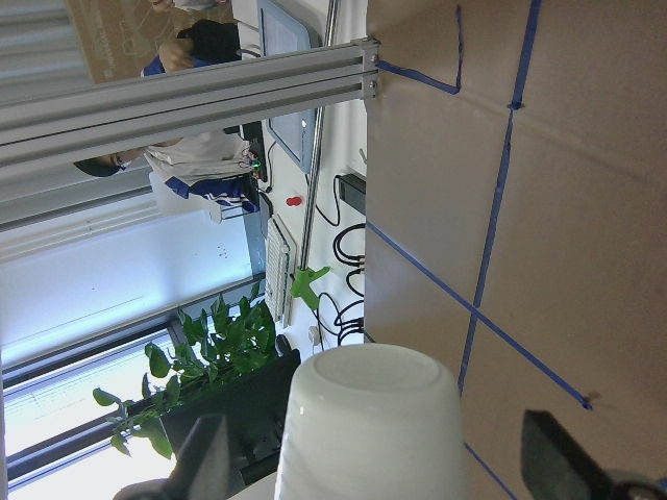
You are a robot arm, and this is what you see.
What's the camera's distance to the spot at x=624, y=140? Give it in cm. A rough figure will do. The depth is 36 centimeters.
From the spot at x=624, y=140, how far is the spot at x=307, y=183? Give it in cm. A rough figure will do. Somewhere around 77 centimeters.
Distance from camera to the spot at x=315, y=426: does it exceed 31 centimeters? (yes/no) no
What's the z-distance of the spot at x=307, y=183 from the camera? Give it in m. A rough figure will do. Close to 1.08 meters.
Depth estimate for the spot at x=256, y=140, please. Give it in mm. The spot at x=256, y=140 sits about 1251 millimeters away.
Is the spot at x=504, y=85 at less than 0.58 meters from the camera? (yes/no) yes
